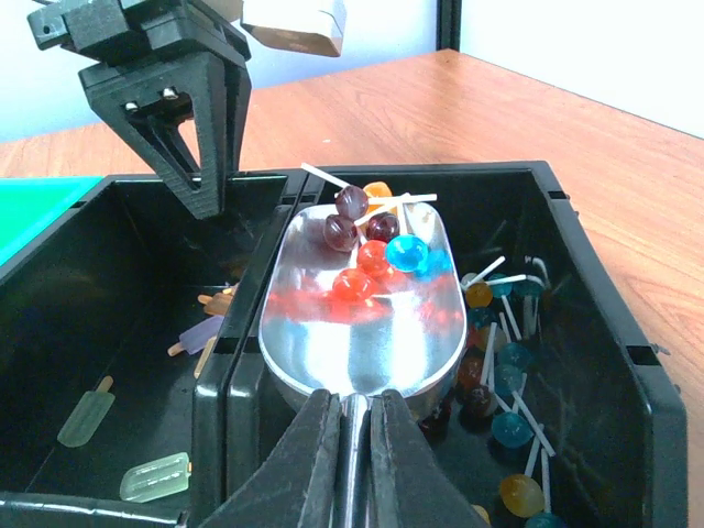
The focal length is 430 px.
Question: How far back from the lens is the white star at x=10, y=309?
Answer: I can't answer that: there isn't a white star in the photo.

